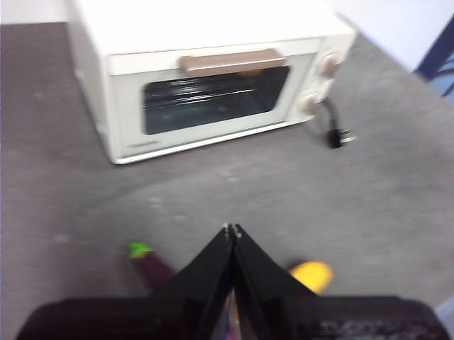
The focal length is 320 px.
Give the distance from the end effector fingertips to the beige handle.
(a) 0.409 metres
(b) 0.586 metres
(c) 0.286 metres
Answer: (c) 0.286 metres
